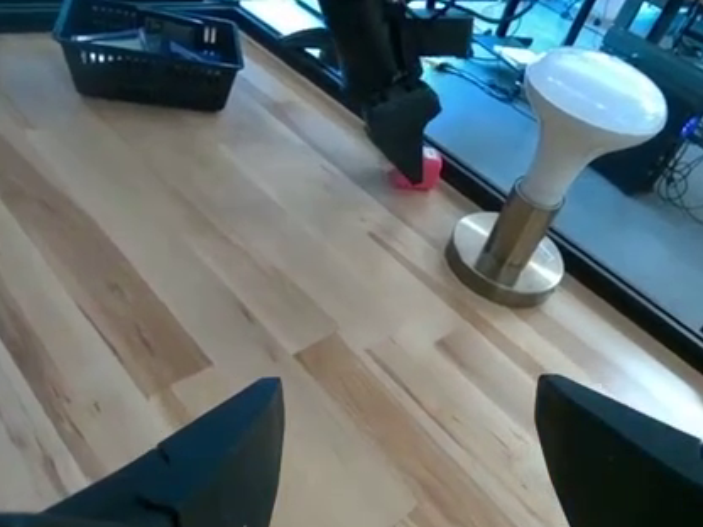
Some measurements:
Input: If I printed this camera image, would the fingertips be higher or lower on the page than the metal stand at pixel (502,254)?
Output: lower
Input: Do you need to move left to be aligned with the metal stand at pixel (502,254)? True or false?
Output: false
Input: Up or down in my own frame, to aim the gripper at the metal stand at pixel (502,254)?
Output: down
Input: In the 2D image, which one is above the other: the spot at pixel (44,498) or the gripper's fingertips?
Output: the gripper's fingertips
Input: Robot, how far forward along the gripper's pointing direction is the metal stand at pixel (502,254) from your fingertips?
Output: 0.335 m
